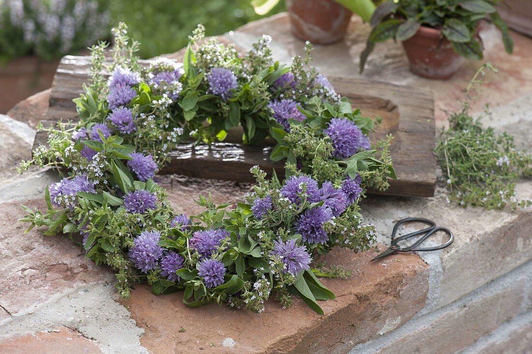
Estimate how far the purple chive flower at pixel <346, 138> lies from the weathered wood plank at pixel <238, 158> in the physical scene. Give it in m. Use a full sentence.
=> The weathered wood plank at pixel <238, 158> and the purple chive flower at pixel <346, 138> are 0.141 metres apart.
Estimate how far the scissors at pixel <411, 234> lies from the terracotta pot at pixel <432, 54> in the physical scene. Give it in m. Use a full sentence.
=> The terracotta pot at pixel <432, 54> and the scissors at pixel <411, 234> are 0.391 metres apart.
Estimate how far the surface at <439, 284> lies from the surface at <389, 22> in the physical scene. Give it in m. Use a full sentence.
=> The surface at <389, 22> and the surface at <439, 284> are 0.432 metres apart.
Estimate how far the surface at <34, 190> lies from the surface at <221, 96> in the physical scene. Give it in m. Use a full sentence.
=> The surface at <221, 96> and the surface at <34, 190> are 0.236 metres apart.
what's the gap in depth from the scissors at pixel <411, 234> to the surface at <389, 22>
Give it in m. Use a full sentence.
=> Relative to the scissors at pixel <411, 234>, the surface at <389, 22> is further back by 0.275 metres.
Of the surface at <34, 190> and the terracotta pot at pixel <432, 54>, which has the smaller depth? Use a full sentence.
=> In the depth comparison of the surface at <34, 190> and the terracotta pot at pixel <432, 54>, the closer one is the surface at <34, 190>.
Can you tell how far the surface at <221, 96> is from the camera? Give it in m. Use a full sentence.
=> Seen from the camera, the surface at <221, 96> lies at a depth of 1.014 metres.
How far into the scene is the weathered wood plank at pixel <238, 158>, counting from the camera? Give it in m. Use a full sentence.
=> The camera is separated from the weathered wood plank at pixel <238, 158> by 1.042 metres.
